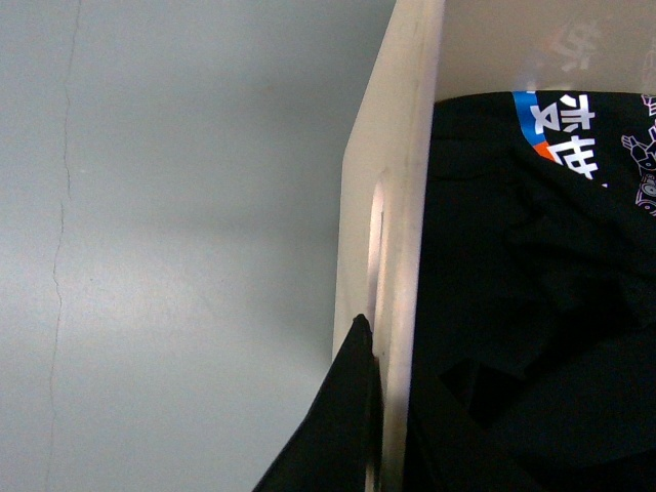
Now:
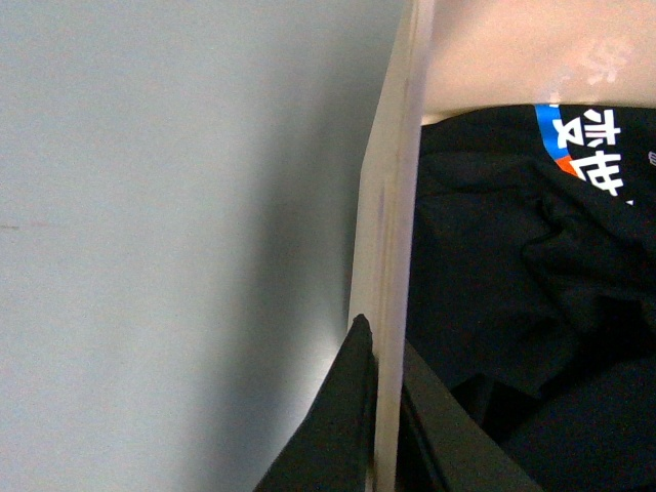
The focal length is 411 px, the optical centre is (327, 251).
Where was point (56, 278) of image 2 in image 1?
out of view
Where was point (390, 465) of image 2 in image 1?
on the gripper
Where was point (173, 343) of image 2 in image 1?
[132, 324]
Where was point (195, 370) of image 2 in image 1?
[158, 353]
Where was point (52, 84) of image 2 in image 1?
out of view
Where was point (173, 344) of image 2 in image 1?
[132, 325]
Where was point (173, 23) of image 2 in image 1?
out of view
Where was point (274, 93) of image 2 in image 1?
[240, 30]
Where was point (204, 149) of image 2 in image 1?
[159, 97]
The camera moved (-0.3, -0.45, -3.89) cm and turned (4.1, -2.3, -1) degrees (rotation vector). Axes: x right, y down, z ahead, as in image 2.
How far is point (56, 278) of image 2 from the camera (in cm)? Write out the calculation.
Same point in image 1: out of view, so can't triangulate
Estimated depth ~ 31.6 cm
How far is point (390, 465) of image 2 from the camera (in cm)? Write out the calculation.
Same point in image 1: it moves with the camera, so can't triangulate
Estimated depth ~ 7.0 cm
